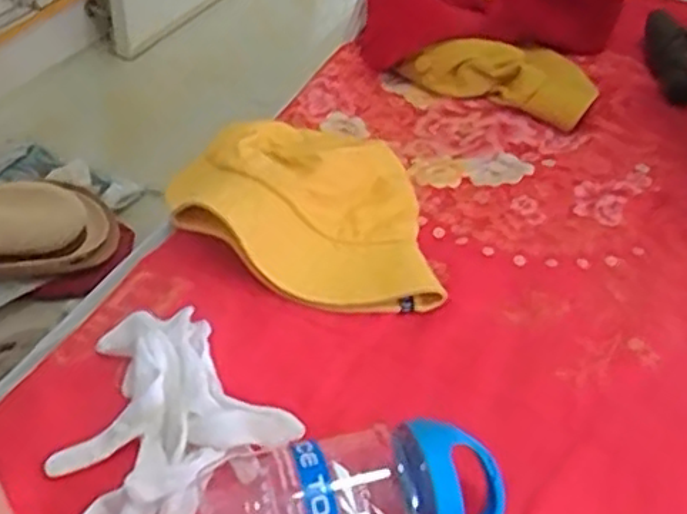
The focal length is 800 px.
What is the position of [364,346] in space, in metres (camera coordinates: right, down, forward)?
(0.015, 0.064, 0.579)

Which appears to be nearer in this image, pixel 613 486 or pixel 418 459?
pixel 418 459

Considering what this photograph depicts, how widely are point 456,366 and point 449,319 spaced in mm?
46

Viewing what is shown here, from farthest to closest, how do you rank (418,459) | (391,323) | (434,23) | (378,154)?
(434,23) > (378,154) > (391,323) > (418,459)

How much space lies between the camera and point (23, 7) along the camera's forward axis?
5.498ft

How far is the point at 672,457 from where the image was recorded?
1.725 feet

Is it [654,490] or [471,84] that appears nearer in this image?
[654,490]

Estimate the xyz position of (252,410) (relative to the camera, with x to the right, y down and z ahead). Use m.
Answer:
(-0.058, 0.099, 0.528)

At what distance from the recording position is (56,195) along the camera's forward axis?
1335 millimetres

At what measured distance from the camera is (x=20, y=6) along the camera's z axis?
5.495 ft

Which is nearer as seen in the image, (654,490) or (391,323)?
(654,490)

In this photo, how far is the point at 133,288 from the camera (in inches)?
24.49

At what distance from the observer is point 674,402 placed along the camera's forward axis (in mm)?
553

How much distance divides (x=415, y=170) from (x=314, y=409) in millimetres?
274

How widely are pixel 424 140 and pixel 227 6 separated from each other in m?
1.170

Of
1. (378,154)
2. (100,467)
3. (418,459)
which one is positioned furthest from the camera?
(378,154)

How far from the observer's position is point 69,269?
130.3 centimetres

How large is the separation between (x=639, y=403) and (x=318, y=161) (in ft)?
0.977

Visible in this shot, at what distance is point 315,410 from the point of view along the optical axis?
542mm

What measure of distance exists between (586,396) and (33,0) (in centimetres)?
151.4

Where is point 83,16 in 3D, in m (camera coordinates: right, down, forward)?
(-0.579, -0.537, 1.785)

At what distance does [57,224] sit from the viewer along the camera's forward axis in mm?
1330

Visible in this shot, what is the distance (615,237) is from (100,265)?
2.959ft
